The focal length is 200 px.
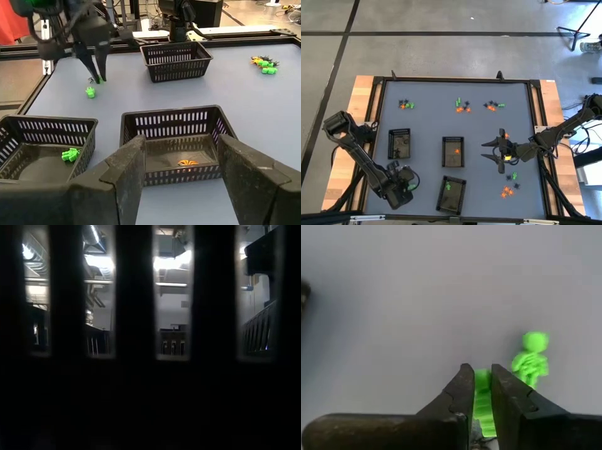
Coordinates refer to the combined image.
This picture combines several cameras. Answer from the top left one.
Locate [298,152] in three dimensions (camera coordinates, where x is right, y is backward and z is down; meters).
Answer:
(0.230, -0.302, 0.063)

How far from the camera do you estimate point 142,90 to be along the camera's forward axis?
462 mm

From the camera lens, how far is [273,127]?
34.5 cm

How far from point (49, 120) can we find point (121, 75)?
9.52 inches

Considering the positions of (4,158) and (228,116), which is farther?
(228,116)

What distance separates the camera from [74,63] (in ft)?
1.935

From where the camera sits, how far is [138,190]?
0.084 metres

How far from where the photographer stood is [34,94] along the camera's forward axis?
18.56 inches

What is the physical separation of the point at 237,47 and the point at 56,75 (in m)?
0.524

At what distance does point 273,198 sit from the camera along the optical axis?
59 millimetres

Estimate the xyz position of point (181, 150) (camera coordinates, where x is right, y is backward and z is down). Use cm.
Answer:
(4.9, -32.0, 6.0)

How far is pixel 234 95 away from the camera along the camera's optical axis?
42.5 cm

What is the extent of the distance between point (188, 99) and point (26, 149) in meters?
0.304

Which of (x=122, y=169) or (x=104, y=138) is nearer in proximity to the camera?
(x=122, y=169)

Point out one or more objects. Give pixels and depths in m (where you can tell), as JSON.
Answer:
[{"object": "green trinket", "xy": [70, 153], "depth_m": 0.316}, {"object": "orange spider-like trinket", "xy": [188, 163]}]

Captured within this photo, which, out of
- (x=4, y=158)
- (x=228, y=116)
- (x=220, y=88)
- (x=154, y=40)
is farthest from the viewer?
(x=154, y=40)

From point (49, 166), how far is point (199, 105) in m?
0.284

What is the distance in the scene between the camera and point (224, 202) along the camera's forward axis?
25.2cm
